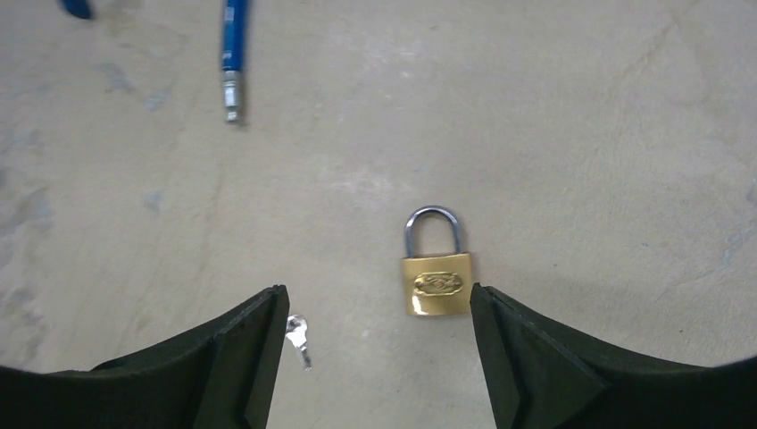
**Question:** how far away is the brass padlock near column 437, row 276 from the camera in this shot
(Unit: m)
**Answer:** 0.205 meters

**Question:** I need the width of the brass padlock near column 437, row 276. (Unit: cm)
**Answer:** 3.6 centimeters

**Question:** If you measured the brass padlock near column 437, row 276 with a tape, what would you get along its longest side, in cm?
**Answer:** 5.8 centimeters

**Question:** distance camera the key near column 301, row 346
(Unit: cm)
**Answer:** 23.9 centimeters

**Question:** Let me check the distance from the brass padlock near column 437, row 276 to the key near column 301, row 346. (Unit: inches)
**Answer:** 3.9 inches

